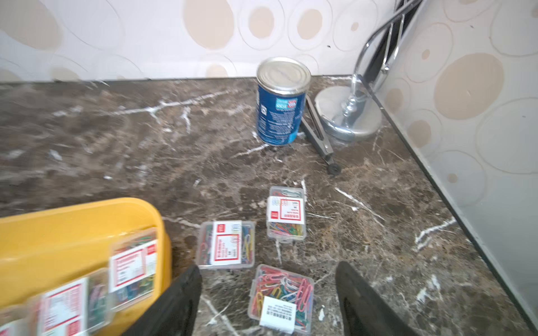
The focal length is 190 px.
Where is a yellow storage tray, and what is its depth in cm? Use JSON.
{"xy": [57, 243], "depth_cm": 23.1}
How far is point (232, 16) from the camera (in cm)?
40.1
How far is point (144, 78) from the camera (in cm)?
46.3
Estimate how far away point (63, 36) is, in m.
0.38
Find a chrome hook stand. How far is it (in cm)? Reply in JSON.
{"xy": [340, 102], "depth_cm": 40.6}
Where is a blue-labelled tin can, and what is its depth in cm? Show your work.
Position in the image: (282, 76)
Edges: (256, 96), (304, 107)
Span in the image = sqrt((304 - 256)**2 + (107 - 96)**2) = 49 px
True span ~ 7.6 cm
Depth = focal length * true span / span in the image = 190 * 7.6 / 49 = 29.5 cm
